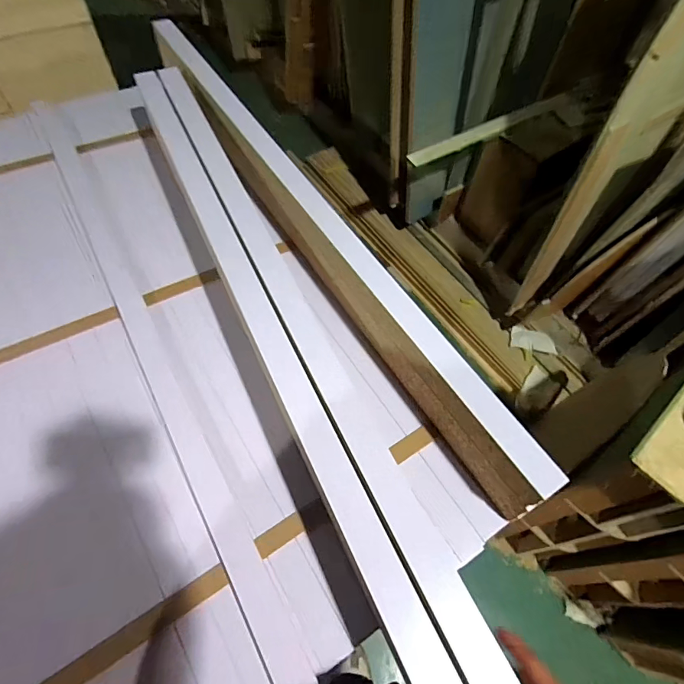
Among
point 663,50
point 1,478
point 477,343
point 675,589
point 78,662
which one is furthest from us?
point 477,343

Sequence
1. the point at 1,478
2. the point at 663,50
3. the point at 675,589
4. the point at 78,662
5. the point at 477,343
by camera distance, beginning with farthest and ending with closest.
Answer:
1. the point at 477,343
2. the point at 675,589
3. the point at 663,50
4. the point at 1,478
5. the point at 78,662

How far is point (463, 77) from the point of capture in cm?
164.4

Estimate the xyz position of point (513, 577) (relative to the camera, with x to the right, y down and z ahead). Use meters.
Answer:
(0.563, 0.771, 1.398)

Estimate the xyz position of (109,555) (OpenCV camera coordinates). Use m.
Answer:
(-0.285, 0.261, 0.521)

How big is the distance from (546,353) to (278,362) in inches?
59.80

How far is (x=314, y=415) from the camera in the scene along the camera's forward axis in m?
0.511

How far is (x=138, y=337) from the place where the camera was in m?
0.664

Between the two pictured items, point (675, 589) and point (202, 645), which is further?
point (675, 589)

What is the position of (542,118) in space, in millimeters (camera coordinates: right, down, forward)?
(727, -808, 1545)

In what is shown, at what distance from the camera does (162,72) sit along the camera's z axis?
0.859 meters

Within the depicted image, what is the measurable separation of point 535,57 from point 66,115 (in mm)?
1837

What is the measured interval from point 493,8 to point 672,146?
751 millimetres

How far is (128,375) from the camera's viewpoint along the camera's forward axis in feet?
2.089

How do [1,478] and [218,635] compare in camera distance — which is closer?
[218,635]

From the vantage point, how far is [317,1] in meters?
1.907

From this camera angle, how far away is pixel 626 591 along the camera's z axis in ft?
3.708

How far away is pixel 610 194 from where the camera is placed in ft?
4.704

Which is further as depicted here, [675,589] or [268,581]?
[675,589]

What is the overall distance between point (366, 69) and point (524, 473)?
199.6cm

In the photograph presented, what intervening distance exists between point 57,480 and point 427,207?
1.794 metres

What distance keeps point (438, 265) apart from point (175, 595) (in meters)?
1.799

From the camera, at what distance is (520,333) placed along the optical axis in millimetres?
1814
